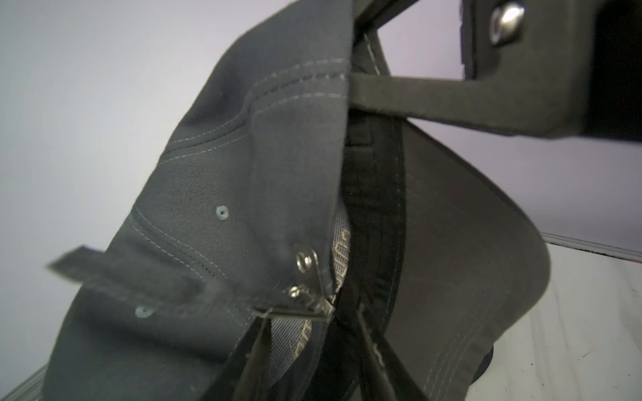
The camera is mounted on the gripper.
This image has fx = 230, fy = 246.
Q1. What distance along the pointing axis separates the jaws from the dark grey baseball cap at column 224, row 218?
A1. Approximately 0.036 meters

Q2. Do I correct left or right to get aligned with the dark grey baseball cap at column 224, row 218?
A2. Left

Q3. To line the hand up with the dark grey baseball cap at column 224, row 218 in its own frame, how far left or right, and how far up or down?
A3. 0.047 meters left, 0.028 meters up

